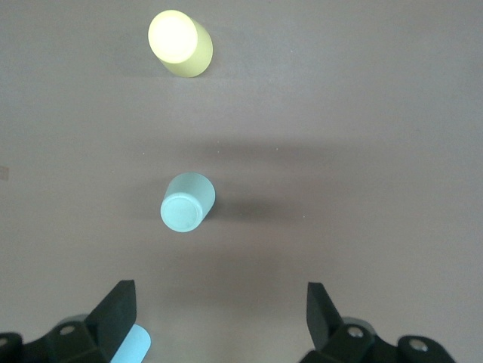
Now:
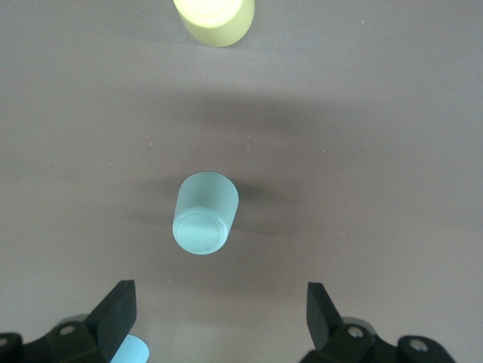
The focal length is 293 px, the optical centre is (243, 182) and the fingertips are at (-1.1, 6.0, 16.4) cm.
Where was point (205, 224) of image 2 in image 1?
[185, 206]
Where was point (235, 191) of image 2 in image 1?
[212, 186]
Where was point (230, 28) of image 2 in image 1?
[193, 62]
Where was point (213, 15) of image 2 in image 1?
[178, 54]
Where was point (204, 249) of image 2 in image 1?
[185, 227]
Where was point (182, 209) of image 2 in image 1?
[167, 196]
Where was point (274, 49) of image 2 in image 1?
[230, 76]
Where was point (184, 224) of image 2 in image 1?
[168, 206]
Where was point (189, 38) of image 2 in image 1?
[167, 72]
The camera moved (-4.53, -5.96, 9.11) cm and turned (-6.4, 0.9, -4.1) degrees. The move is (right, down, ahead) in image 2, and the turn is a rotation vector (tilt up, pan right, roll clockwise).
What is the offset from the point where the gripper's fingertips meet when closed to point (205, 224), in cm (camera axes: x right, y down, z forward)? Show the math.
Same point in image 1: (185, 206)
Lens distortion: small
With the camera's turn undone = (185, 206) rotated by (6.4, -0.9, 4.1) degrees = (180, 169)
Parallax in y = 169 - 224 = -55 px
Pixels from centre = 169 - 182 = -13 px
Depth = (focal length · move down - pixels from centre · move ahead) / parallax = (293 · (-5.96) - (-13) · 9.11) / (-55) = (-1746.28 - (-118.43)) / (-55) = -1627.85 / (-55) = 29.6 cm
Right of the camera = (x - centre x) · depth / focal length = (205 - 243) · 29.6 / 293 = -3.8 cm
Down from the camera = (y - centre y) · depth / focal length = (224 - 182) · 29.6 / 293 = 4.2 cm
From the fingertips = (right, down, depth) - fingertips = (-3.8, 4.2, 29.6) - (-1.1, 6.0, 16.4) = (-2.7, -1.8, 13.2) cm
Between the fingers? no
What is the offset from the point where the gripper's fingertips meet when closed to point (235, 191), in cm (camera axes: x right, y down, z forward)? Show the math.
Same point in image 1: (212, 186)
Lens distortion: small
With the camera's turn undone = (212, 186) rotated by (6.4, -0.9, 4.1) degrees = (208, 151)
Parallax in y = 151 - 191 = -40 px
Pixels from centre = 151 - 182 = -31 px
Depth = (focal length · move down - pixels from centre · move ahead) / parallax = (293 · (-5.96) - (-31) · 9.11) / (-40) = (-1746.28 - (-282.41)) / (-40) = -1463.87 / (-40) = 36.6 cm
Right of the camera = (x - centre x) · depth / focal length = (235 - 243) · 36.6 / 293 = -1.0 cm
Down from the camera = (y - centre y) · depth / focal length = (191 - 182) · 36.6 / 293 = 1.1 cm
From the fingertips = (right, down, depth) - fingertips = (-1.0, 1.1, 36.6) - (-1.1, 6.0, 16.4) = (0.1, -4.9, 20.2) cm
Between the fingers? no
